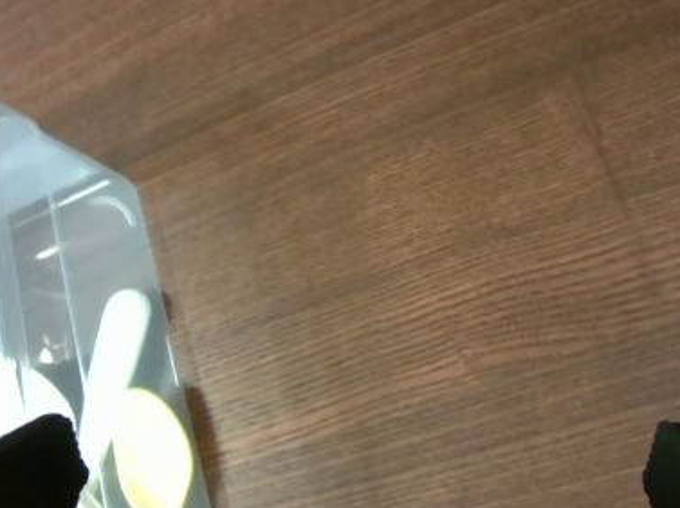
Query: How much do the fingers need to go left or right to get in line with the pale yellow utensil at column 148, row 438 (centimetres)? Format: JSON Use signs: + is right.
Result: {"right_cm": -8.7}
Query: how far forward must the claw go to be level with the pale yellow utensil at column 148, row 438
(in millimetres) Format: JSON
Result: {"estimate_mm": 108}
